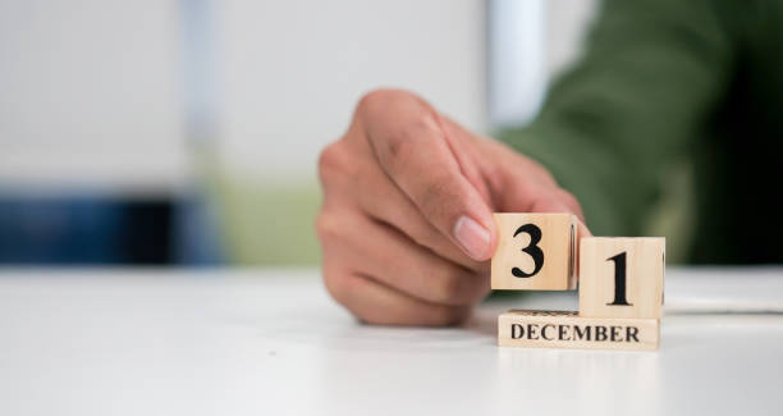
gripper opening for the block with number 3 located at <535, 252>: 2.6 centimetres
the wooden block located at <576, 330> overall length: 5.1 centimetres
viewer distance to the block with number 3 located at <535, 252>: 36.5 centimetres
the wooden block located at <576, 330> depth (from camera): 35.3 centimetres
